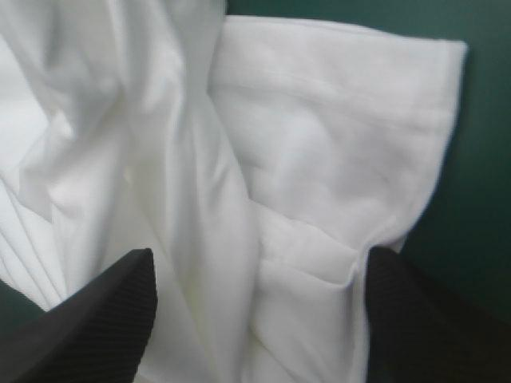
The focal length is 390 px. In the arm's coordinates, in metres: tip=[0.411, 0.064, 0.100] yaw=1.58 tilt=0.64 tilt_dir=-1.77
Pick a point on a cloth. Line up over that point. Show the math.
Cloth: pixel (258, 151)
Spot straight below the gripper: (287, 257)
Offset right in the picture: about -0.020 m
Offset up in the picture: about 0.034 m
Picture right, in the arm's axes = (cos(yaw), sin(yaw)) = (cos(1.58), sin(1.58)) = (-0.009, 1.000)
Picture up, in the arm's axes = (-sin(yaw), cos(yaw)) = (-1.000, -0.009)
Move = offset right * picture right + offset up * picture up = -0.020 * (-0.009, 1.000) + 0.034 * (-1.000, -0.009) = (-0.034, -0.020) m
Target = tip + move = (0.411, 0.064) + (-0.034, -0.020) = (0.377, 0.044) m
Distance to move = sqrt((-0.034)^2 + (-0.020)^2) = 0.039 m
Lined up already (within 0.02 m)? 0.039 >= 0.02, so no
